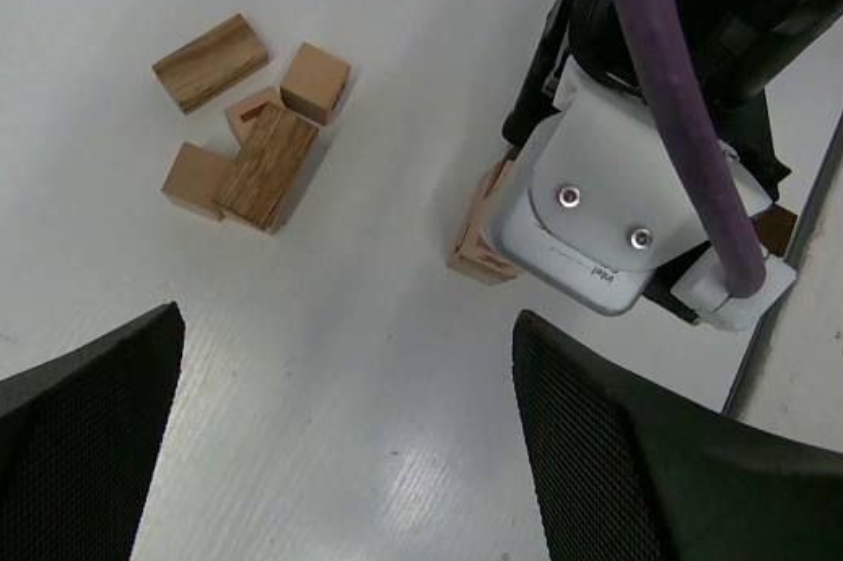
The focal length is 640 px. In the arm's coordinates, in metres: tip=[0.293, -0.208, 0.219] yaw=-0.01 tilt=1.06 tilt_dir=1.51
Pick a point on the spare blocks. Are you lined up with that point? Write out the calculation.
Spare blocks: at (249, 152)
Where the gripper would land if lowered vertically: (326, 341)
Offset right in the picture ≈ -0.042 m
Offset up in the picture ≈ 0.093 m
Picture right, in the arm's axes = (cos(yaw), sin(yaw)) = (cos(-0.01), sin(-0.01)) = (1.000, -0.010)
Picture up, in the arm's axes = (-sin(yaw), cos(yaw)) = (0.010, 1.000)
Move = offset right * picture right + offset up * picture up = -0.042 * (1.000, -0.010) + 0.093 * (0.010, 1.000) = (-0.041, 0.093) m
Goal = tip + move = (0.293, -0.208) + (-0.041, 0.093) = (0.252, -0.115) m
Length of the move = sqrt((-0.041)^2 + 0.093^2) = 0.102 m
Lined up (within 0.02 m)? 0.102 >= 0.02, so no
